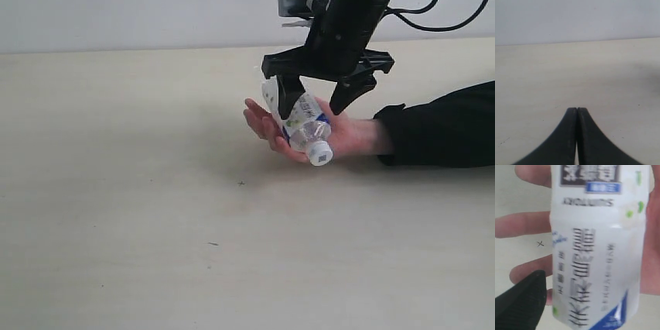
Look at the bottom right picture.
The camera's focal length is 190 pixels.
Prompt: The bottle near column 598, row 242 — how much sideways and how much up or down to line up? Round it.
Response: The offset is 0.00 metres left and 0.04 metres up.

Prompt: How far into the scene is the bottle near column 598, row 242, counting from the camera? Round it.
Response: It's about 0.09 metres away.

